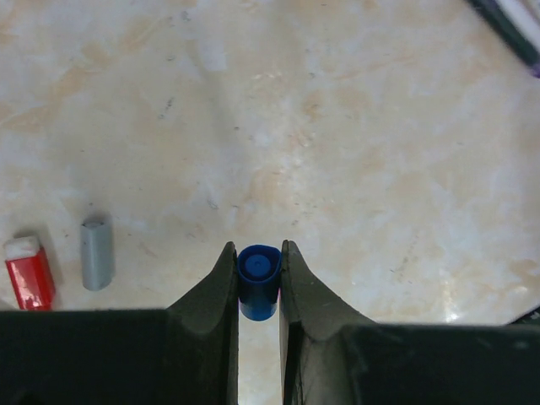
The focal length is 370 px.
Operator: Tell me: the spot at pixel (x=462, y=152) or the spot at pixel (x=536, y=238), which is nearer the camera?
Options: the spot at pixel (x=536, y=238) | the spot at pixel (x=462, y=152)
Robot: the spot at pixel (x=462, y=152)
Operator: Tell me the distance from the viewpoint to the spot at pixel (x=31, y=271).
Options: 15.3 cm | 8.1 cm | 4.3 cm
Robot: 15.3 cm
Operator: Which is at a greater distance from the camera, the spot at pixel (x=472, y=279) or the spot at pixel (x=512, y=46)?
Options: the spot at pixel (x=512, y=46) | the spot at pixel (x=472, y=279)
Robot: the spot at pixel (x=472, y=279)
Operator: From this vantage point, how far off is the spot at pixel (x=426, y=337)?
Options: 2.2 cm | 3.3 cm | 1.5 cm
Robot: 3.3 cm
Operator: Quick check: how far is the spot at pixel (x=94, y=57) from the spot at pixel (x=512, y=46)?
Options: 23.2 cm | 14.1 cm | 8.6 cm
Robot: 23.2 cm
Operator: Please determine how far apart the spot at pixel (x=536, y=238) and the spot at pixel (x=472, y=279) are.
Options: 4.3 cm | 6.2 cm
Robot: 6.2 cm
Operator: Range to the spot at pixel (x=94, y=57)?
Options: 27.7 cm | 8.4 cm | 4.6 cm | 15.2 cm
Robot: 15.2 cm
